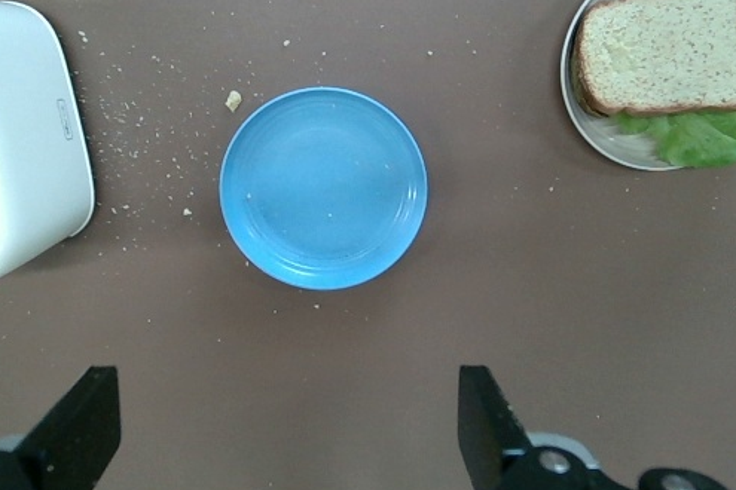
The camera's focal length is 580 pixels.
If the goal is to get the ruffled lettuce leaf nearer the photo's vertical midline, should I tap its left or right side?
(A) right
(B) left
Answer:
A
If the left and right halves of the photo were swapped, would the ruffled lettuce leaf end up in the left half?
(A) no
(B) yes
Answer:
B
